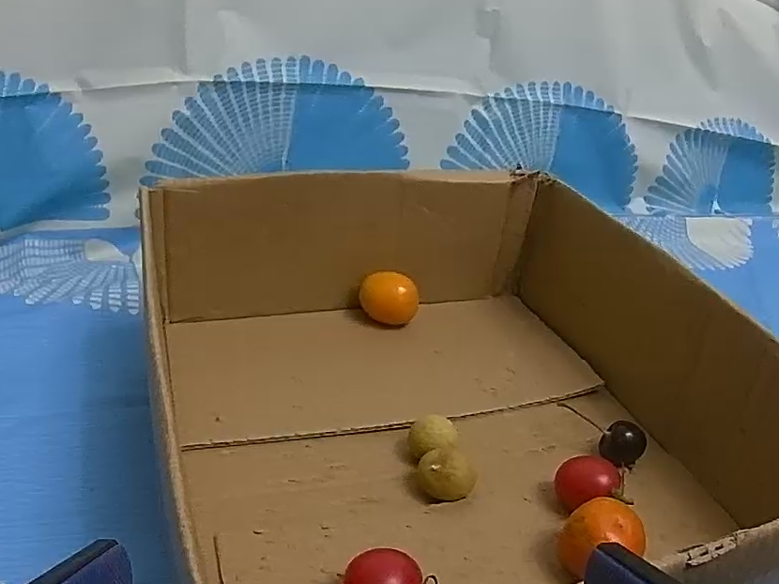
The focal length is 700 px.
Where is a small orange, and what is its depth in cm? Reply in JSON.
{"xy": [389, 297], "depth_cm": 46.9}
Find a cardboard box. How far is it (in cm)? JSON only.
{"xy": [557, 326], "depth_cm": 48.6}
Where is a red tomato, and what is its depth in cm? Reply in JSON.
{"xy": [384, 580], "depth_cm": 27.3}
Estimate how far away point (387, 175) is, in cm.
44.9
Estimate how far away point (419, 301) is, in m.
0.52
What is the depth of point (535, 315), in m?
0.51
